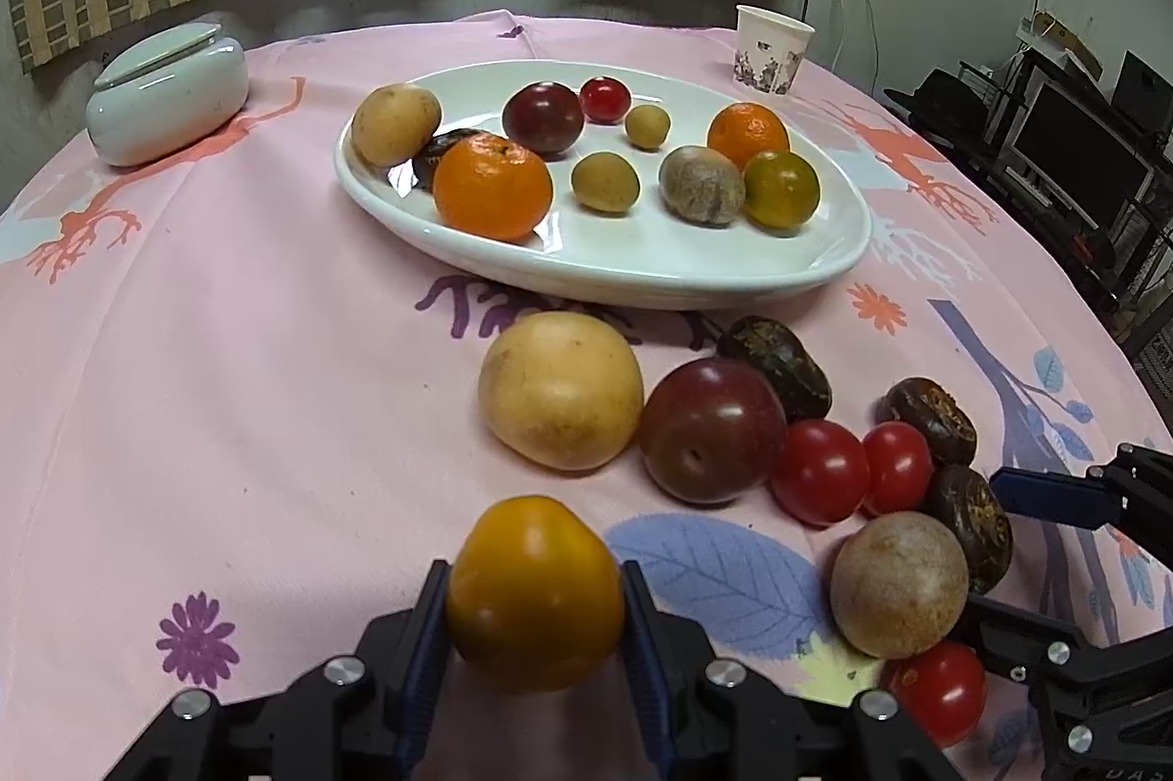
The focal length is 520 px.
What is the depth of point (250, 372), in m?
0.160
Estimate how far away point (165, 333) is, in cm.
16.6
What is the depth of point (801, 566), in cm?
13.3
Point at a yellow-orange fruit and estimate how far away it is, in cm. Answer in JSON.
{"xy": [535, 591], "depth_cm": 9.4}
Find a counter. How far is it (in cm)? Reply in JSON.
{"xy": [234, 426], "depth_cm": 14.7}
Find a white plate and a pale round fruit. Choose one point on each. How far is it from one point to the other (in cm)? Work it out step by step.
White plate: at (644, 275), depth ≈ 14.1 cm
Pale round fruit: at (559, 391), depth ≈ 12.9 cm
Offset in the image plane ≈ 4.3 cm
Depth offset = 14.1 − 12.9 = 1.2 cm
Straight-line distance = √(offset in the image plane² + depth offset²) = √(4.3² + 1.2²) = 4.5 cm
